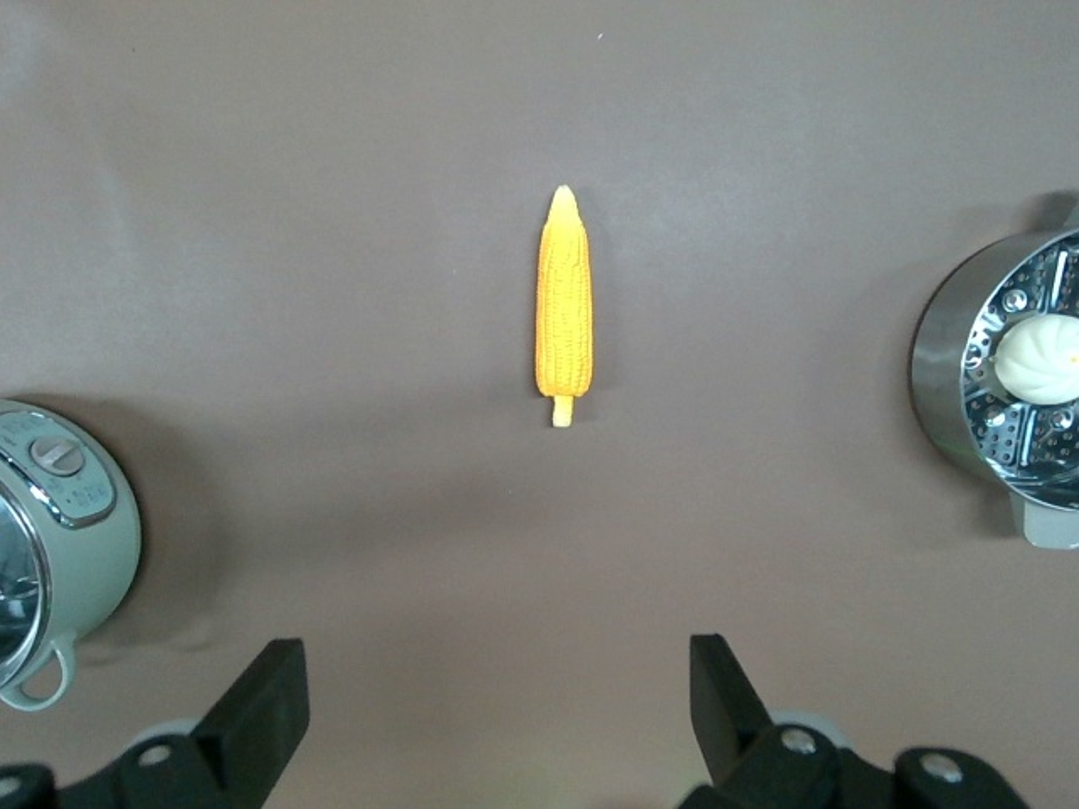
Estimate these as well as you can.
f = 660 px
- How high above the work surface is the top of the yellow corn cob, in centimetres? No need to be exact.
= 4
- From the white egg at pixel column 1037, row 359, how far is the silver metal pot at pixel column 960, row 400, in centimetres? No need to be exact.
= 9
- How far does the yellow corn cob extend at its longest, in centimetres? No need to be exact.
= 21
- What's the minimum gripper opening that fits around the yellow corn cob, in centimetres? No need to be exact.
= 5
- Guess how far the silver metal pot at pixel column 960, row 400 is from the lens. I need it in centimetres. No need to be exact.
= 53
